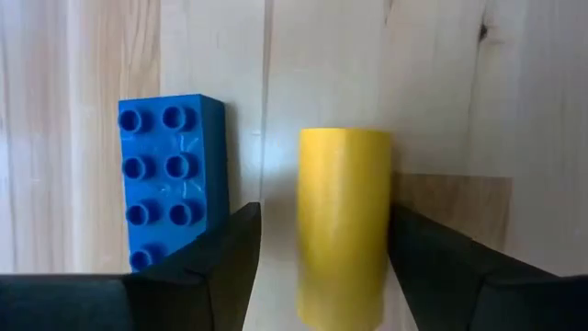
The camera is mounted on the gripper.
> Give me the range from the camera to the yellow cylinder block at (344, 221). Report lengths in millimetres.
89 millimetres.
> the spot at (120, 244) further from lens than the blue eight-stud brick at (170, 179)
Yes.
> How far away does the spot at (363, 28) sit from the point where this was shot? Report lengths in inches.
4.1 inches.
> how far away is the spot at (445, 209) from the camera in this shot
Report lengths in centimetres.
10.5 centimetres.
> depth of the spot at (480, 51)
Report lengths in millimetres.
99 millimetres.
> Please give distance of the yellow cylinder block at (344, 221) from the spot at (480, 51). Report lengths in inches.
2.9 inches.
